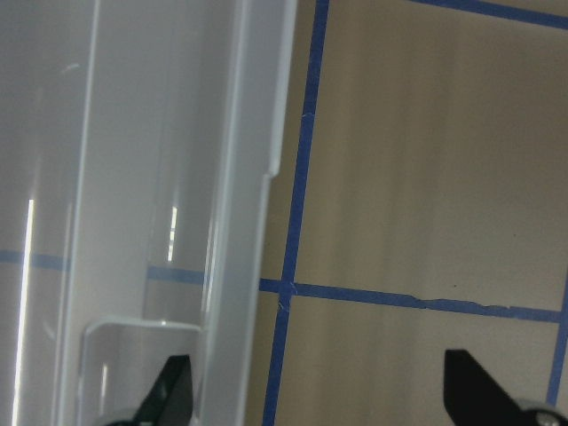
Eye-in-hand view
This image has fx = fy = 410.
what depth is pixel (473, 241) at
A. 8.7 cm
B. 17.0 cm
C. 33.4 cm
C
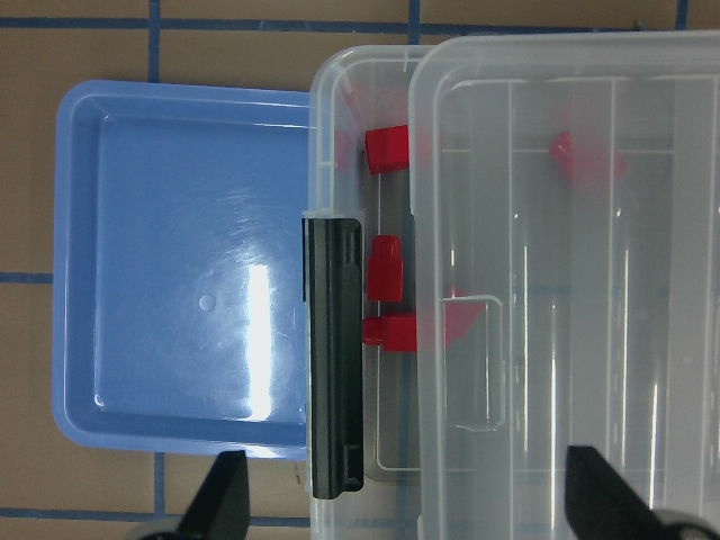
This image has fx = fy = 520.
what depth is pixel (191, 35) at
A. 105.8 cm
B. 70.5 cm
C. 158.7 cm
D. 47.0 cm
D
